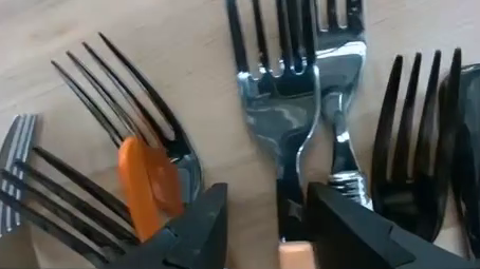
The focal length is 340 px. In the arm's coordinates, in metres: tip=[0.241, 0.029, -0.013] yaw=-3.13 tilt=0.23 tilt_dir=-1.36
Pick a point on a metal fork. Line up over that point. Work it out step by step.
Metal fork: at (265, 66)
Spot straight below the gripper: (270, 199)
Gap right in the picture ~ -0.002 m
Gap up in the picture ~ 0.042 m
Picture right, in the arm's axes = (cos(yaw), sin(yaw)) = (cos(-3.13), sin(-3.13)) = (-1.000, -0.012)
Picture up, in the arm's axes = (-sin(yaw), cos(yaw)) = (0.012, -1.000)
Move = gap right * picture right + gap up * picture up = -0.002 * (-1.000, -0.012) + 0.042 * (0.012, -1.000) = (0.003, -0.042) m
New position = tip + move = (0.241, 0.029) + (0.003, -0.042) = (0.244, -0.013) m
Distance to move = sqrt(0.003**2 + (-0.042)**2) = 0.042 m
Already lined up (within 0.02 m)? 0.042 >= 0.02, so no
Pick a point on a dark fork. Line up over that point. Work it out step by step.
Dark fork: at (421, 148)
Spot straight below the gripper: (270, 199)
Gap right in the picture ~ 0.044 m
Gap up in the picture ~ 0.017 m
Picture right, in the arm's axes = (cos(yaw), sin(yaw)) = (cos(-3.13), sin(-3.13)) = (-1.000, -0.012)
Picture up, in the arm's axes = (-sin(yaw), cos(yaw)) = (0.012, -1.000)
Move = gap right * picture right + gap up * picture up = 0.044 * (-1.000, -0.012) + 0.017 * (0.012, -1.000) = (-0.044, -0.018) m
New position = tip + move = (0.241, 0.029) + (-0.044, -0.018) = (0.197, 0.011) m
Distance to move = sqrt((-0.044)**2 + (-0.018)**2) = 0.048 m
Already lined up (within 0.02 m)? 0.048 >= 0.02, so no
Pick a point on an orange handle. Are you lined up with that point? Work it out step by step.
Orange handle: at (147, 189)
Spot straight below the gripper: (270, 199)
Gap right in the picture ~ -0.032 m
Gap up in the picture ~ 0.009 m
Picture right, in the arm's axes = (cos(yaw), sin(yaw)) = (cos(-3.13), sin(-3.13)) = (-1.000, -0.012)
Picture up, in the arm's axes = (-sin(yaw), cos(yaw)) = (0.012, -1.000)
Move = gap right * picture right + gap up * picture up = -0.032 * (-1.000, -0.012) + 0.009 * (0.012, -1.000) = (0.032, -0.009) m
New position = tip + move = (0.241, 0.029) + (0.032, -0.009) = (0.273, 0.020) m
Distance to move = sqrt(0.032**2 + (-0.009)**2) = 0.033 m
Lined up (within 0.02 m)? 0.033 >= 0.02, so no
